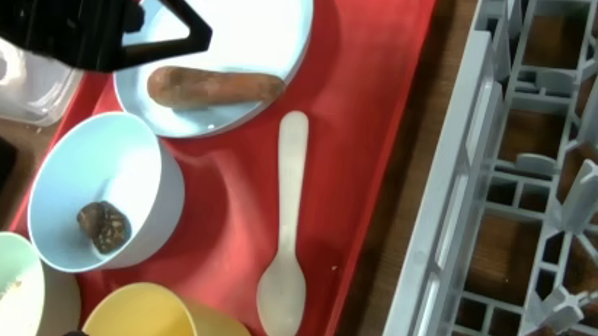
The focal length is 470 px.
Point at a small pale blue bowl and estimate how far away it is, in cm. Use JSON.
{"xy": [109, 163], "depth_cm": 37.1}
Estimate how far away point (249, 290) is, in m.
0.313
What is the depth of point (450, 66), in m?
0.318
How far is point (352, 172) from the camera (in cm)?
31.5
